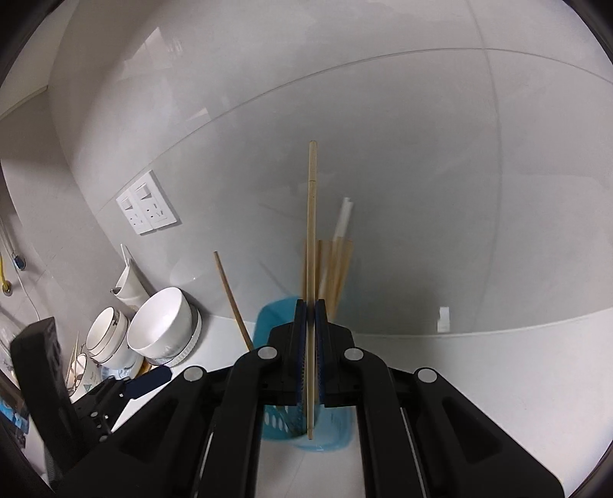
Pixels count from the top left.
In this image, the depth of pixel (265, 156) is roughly 194 millimeters.
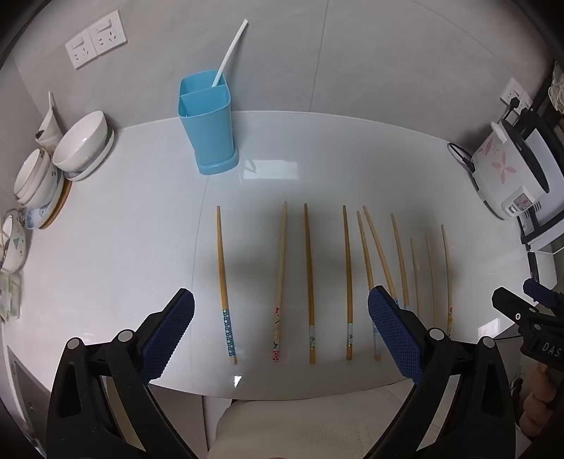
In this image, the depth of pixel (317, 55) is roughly 291 millimeters.
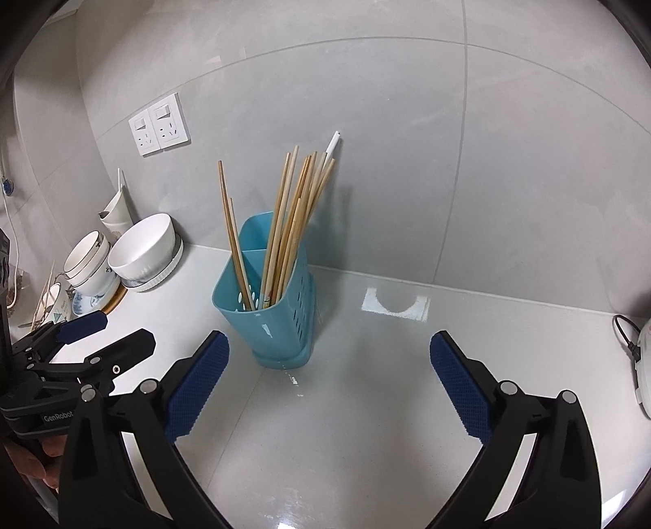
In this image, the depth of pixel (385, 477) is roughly 197 millimeters.
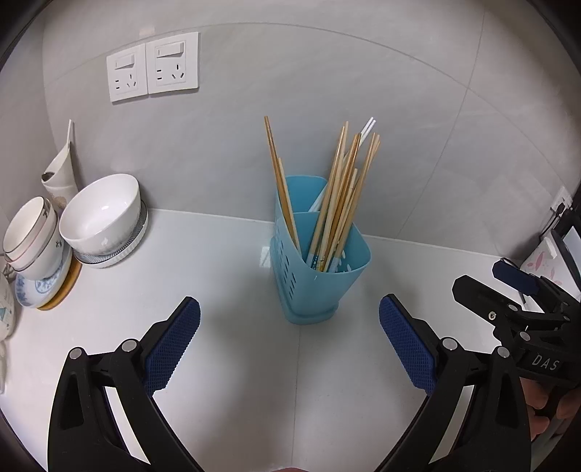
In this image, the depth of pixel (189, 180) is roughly 376 millimeters.
